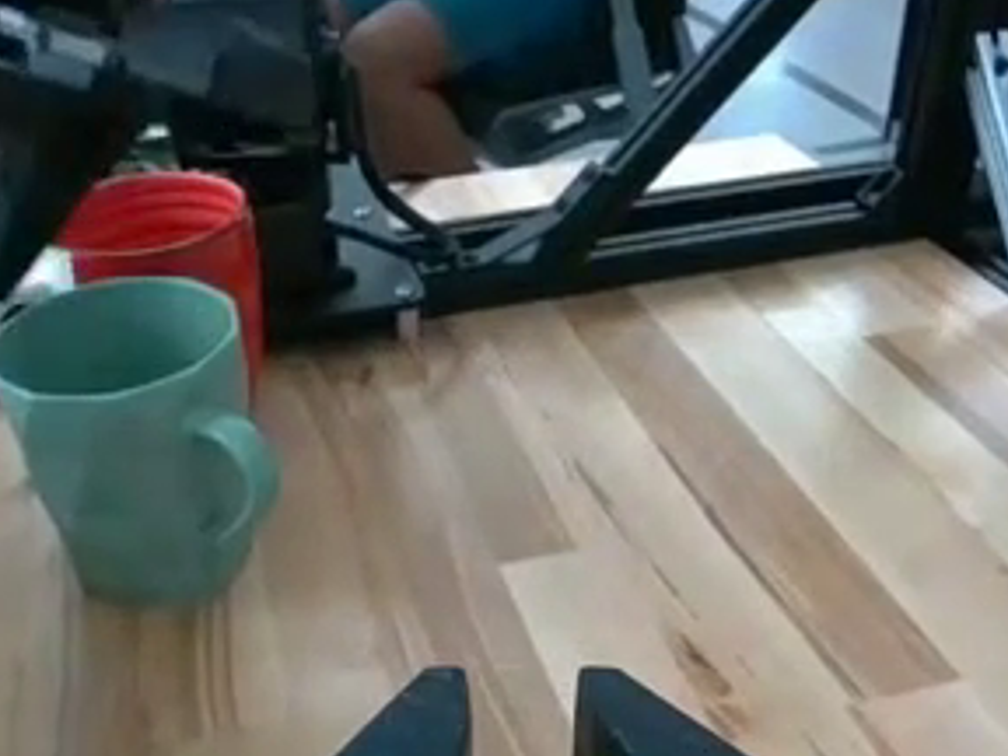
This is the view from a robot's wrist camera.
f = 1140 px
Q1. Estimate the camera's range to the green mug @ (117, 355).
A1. About 42.9 centimeters.

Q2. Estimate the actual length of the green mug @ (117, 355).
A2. About 12.1 centimeters.

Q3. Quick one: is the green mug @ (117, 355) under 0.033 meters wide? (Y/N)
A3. N.

